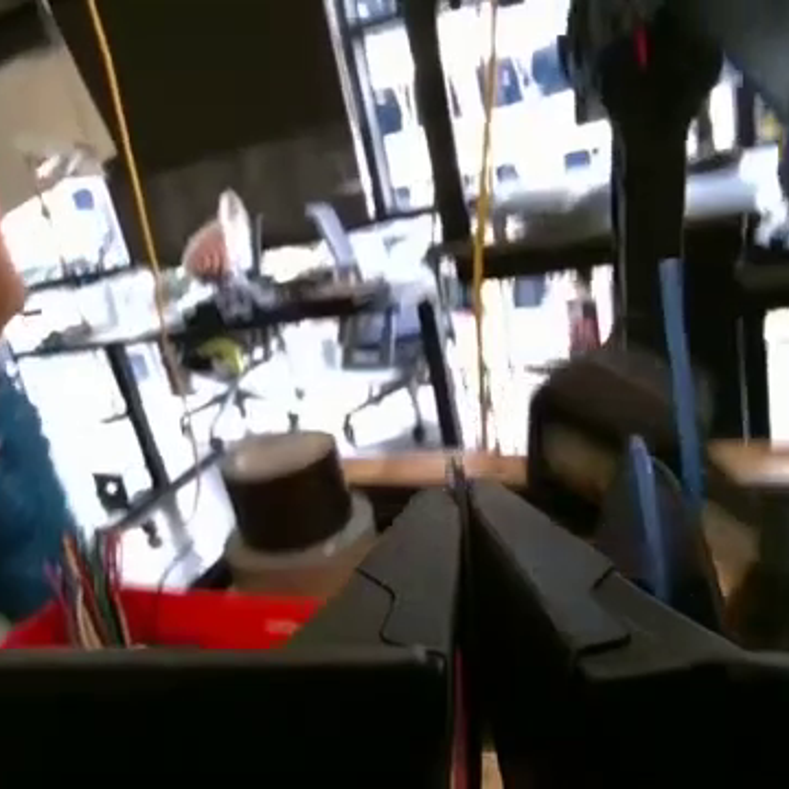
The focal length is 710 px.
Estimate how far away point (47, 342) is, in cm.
265.3
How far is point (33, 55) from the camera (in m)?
3.43
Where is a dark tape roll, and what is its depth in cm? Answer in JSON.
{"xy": [283, 481], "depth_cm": 57.9}
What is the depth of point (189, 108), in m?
3.43
